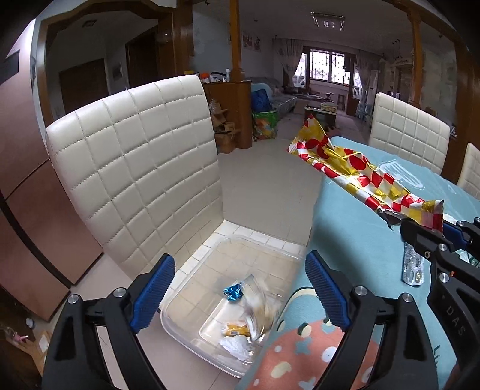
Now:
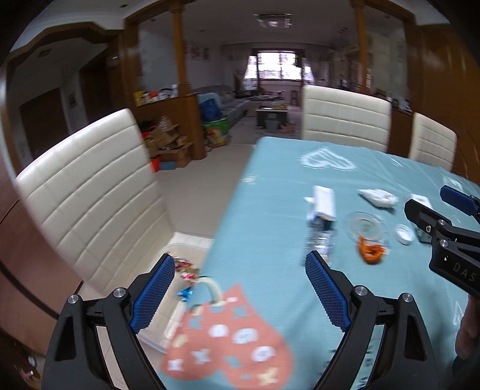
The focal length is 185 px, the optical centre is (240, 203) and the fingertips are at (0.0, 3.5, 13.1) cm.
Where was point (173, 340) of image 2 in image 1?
[270, 369]
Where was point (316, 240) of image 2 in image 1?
[412, 257]
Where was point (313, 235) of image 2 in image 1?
[408, 251]
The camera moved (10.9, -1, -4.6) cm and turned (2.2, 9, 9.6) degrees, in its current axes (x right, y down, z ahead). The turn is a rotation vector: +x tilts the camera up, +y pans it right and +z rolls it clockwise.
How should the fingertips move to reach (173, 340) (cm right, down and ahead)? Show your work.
Same point in image 1: (270, 369)
Lens distortion: too large to triangulate
Depth by eye ~ 15.7 cm
Right of the camera ~ -7.6 cm
Down from the camera ~ 15.6 cm
Offset = (right, down, depth) - fingertips = (-7.6, 15.6, 15.7) - (0.0, 3.5, 13.1) = (-7.6, 12.1, 2.6) cm
Between the fingers? no
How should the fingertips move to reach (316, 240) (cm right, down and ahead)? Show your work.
Same point in image 1: (412, 257)
Lens distortion: too large to triangulate
Depth by eye ~ 23.6 cm
Right of the camera ~ 10.5 cm
Down from the camera ~ 5.0 cm
Offset = (right, down, depth) - fingertips = (10.5, 5.0, 23.6) - (0.0, 3.5, 13.1) = (10.5, 1.5, 10.5) cm
Between the fingers? no
